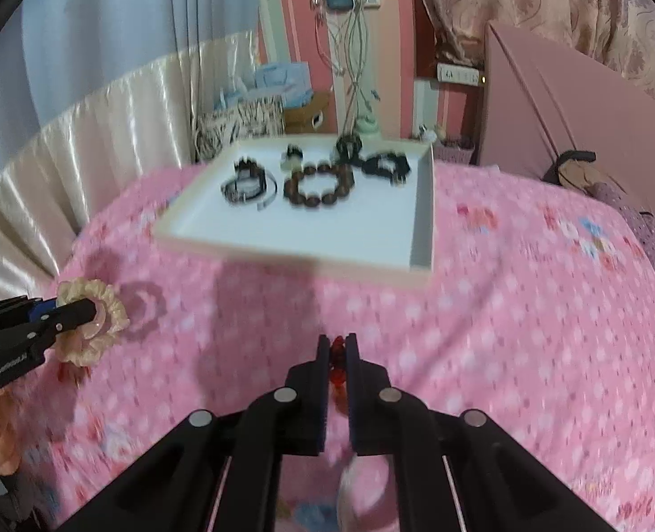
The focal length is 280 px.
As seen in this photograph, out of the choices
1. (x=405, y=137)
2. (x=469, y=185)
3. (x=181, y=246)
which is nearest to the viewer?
(x=181, y=246)

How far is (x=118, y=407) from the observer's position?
189 millimetres

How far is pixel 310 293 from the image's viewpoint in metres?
0.26

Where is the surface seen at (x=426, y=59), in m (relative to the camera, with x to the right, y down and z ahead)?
(0.324, -0.697, 0.691)

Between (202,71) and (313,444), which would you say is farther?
(202,71)

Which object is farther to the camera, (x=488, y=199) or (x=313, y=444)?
(x=488, y=199)

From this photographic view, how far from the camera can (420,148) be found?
0.36 metres

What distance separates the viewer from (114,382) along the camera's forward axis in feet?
0.68

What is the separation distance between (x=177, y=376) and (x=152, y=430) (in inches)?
2.34

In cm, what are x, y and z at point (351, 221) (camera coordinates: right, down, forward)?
(2.8, -5.1, 31.2)

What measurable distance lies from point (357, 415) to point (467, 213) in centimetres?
30.1

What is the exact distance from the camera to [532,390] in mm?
163

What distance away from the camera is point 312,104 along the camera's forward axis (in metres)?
0.77

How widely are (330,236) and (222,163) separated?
0.825ft

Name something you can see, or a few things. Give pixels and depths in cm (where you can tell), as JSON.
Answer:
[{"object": "dark banded bracelet", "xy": [244, 186]}, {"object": "white tray", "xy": [419, 226], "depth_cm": 29.0}, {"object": "brown bead bracelet", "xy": [318, 186]}, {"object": "small red pendant", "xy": [335, 370]}]

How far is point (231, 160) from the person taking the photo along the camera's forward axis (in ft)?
1.42

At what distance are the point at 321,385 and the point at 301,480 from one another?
0.14 meters

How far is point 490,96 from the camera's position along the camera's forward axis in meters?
0.62
